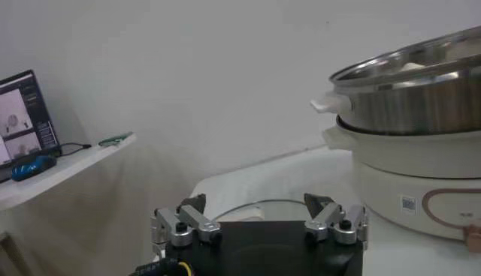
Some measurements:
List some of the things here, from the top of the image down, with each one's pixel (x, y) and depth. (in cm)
stainless steel steamer pot: [433, 86]; 24.2 cm
white electric cooker: [409, 117]; 26.9 cm
laptop: [27, 129]; 72.1 cm
blue computer mouse: [21, 172]; 48.1 cm

